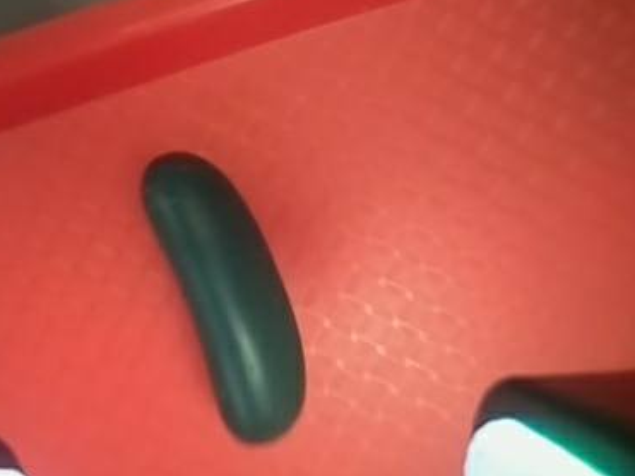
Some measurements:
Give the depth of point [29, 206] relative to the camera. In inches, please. Approx. 6.0 in.
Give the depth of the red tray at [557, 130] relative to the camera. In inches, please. Approx. 7.0 in.
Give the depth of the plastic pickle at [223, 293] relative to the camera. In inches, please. Approx. 5.6 in.
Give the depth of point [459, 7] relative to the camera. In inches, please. Approx. 6.7 in.
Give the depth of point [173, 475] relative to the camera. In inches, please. Approx. 6.5 in.
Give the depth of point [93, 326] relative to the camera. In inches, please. Approx. 6.2 in.
